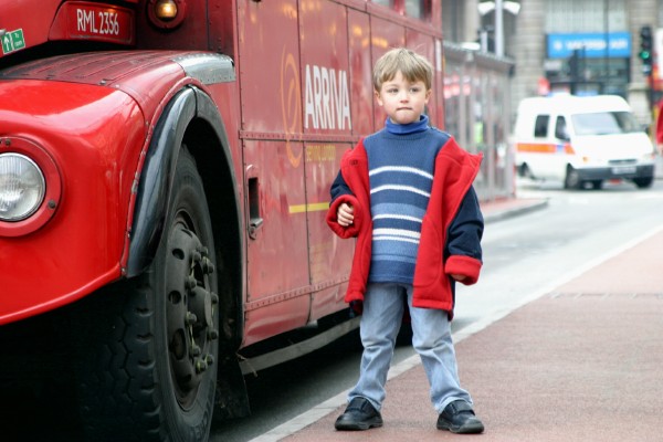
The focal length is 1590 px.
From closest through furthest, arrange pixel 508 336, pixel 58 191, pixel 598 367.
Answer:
pixel 58 191 → pixel 598 367 → pixel 508 336

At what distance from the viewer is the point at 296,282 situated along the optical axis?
6.80 meters

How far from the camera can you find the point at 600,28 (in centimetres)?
7625

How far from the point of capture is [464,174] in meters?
5.86

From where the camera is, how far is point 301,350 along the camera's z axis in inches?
282

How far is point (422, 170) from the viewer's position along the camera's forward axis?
592 cm

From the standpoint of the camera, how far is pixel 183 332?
5.04 meters

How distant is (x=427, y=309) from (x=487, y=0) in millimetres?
40925

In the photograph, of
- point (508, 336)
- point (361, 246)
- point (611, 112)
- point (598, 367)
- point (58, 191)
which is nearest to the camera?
point (58, 191)

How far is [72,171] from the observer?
446cm

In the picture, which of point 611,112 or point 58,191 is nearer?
point 58,191

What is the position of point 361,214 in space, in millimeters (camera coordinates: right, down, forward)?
(113, -23, 5934)

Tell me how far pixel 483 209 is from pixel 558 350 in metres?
20.3

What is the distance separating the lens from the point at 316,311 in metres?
7.21

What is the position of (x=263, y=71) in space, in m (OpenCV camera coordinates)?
(-0.27, -0.60, 6.37)

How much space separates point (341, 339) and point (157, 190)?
5097 millimetres

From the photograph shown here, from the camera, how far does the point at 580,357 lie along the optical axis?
27.8 feet

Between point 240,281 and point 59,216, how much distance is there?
4.49ft

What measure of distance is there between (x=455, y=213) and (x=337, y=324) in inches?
106

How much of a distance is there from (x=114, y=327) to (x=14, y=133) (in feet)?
2.10

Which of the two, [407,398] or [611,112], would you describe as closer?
[407,398]

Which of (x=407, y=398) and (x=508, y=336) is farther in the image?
(x=508, y=336)

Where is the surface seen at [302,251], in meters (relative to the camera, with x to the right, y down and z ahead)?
(-0.13, 0.13, 6.90)
